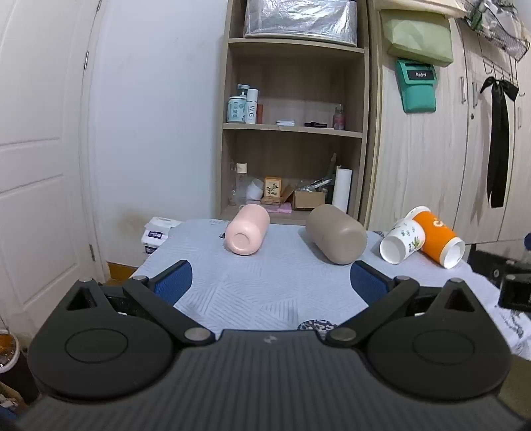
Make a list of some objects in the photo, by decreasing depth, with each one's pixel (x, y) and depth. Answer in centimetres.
- white paper cup: [254, 192]; 98.9 cm
- small cardboard box: [157, 230]; 94.6 cm
- small cardboard box: [302, 200]; 91.5 cm
- silver storage box: [335, 21]; 62.5 cm
- teal bag: [417, 81]; 58.4 cm
- green pouch: [424, 37]; 49.4 cm
- pink cup: [244, 235]; 37.2 cm
- white paper cup: [407, 237]; 37.1 cm
- orange paper cup: [441, 244]; 35.8 cm

